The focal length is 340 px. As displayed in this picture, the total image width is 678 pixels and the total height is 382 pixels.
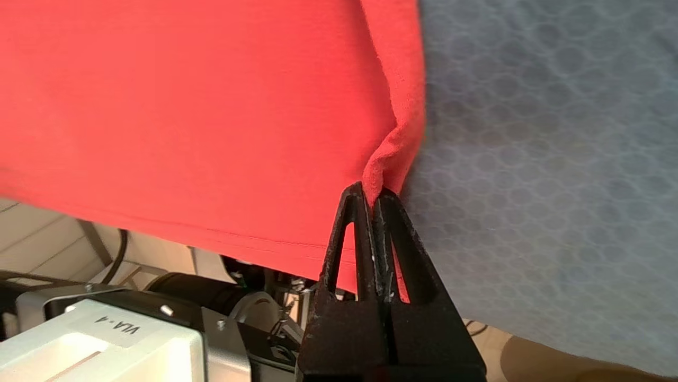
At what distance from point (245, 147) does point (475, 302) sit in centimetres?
12.4

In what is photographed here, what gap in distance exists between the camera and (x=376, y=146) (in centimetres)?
12.4

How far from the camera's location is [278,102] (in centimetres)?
13.2

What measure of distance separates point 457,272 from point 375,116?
78 millimetres

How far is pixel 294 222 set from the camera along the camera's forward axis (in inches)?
6.31

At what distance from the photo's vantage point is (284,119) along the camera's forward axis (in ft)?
0.44

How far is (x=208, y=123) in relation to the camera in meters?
0.15

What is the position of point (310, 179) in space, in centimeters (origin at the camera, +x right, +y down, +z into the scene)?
(-1.2, -0.6, 14.4)

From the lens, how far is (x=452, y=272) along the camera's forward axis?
0.488 feet

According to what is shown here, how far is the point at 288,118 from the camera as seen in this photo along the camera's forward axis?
5.25 inches

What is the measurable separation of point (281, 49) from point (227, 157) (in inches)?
2.24

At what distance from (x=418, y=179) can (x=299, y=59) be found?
0.205 ft

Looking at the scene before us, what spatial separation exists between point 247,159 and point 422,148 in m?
0.08

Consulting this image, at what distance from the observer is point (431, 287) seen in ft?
0.27

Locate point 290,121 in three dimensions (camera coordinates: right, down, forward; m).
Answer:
(-0.020, -0.028, 0.134)

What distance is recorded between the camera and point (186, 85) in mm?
145

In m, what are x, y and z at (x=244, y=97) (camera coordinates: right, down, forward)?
(-0.038, -0.038, 0.136)
